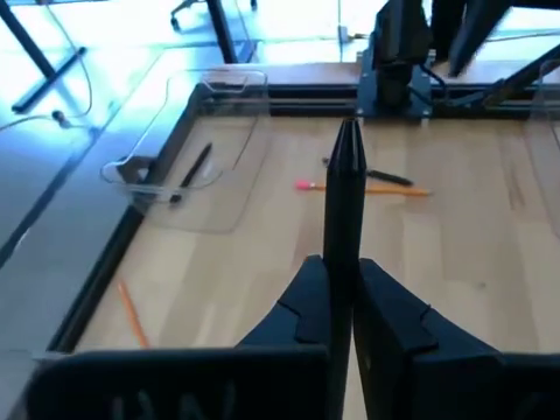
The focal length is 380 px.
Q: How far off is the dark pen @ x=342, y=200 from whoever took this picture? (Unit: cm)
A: around 9.5 centimeters
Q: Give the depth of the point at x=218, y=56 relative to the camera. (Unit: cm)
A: around 261.6 centimeters
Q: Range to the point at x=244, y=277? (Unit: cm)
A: around 49.7 centimeters
